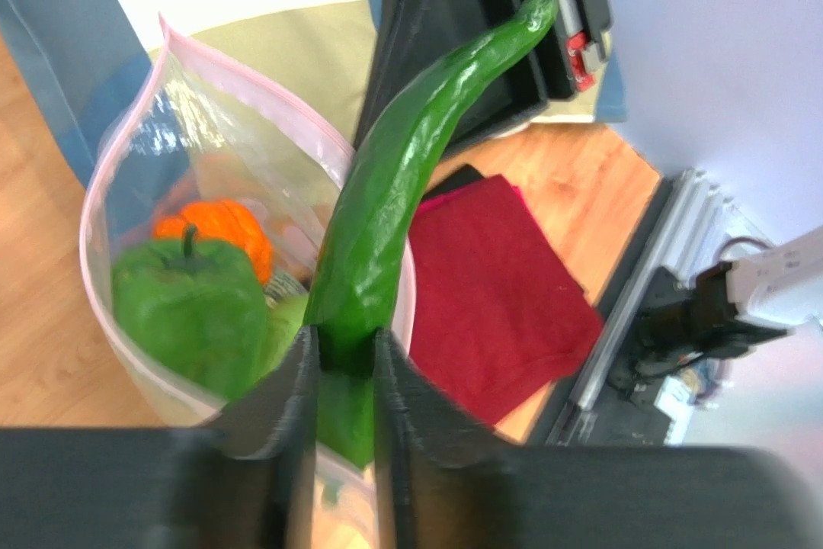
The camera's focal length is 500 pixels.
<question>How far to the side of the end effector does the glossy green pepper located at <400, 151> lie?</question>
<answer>14 mm to the right</answer>
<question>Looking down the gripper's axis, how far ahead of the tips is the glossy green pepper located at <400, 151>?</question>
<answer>roughly 31 mm</answer>
